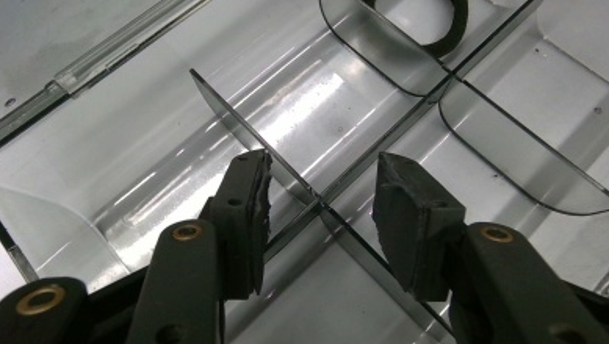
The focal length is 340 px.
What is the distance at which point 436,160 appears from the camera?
0.126 meters

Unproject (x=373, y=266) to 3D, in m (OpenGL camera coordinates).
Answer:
(0.023, -0.031, -0.111)

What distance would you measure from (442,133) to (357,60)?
0.146ft

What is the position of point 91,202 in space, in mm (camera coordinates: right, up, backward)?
(-77, -11, -121)

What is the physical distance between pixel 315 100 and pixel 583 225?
10.5 cm

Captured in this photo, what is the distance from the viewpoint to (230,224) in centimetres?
6.3

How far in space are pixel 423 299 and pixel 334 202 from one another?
5.7cm

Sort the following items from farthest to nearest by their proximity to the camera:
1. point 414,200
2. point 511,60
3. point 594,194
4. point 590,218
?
point 511,60
point 590,218
point 594,194
point 414,200

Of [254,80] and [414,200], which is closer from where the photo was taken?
[414,200]

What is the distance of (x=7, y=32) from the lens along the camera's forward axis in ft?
0.481

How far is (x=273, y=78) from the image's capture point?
5.35 inches

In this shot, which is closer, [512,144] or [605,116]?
[512,144]

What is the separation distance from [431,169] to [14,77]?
0.565 ft

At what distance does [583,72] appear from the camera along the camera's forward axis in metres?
0.138

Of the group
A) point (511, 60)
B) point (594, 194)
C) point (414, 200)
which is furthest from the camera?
point (511, 60)

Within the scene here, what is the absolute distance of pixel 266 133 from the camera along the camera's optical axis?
128mm

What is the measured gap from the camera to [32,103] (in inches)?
3.26

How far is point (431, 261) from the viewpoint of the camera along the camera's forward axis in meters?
0.064

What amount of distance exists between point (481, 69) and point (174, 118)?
0.406 ft

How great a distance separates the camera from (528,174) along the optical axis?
0.372ft

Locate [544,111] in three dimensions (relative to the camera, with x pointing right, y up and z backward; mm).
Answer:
(93, 23, -132)

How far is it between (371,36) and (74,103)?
120 mm

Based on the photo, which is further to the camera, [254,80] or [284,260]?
[254,80]
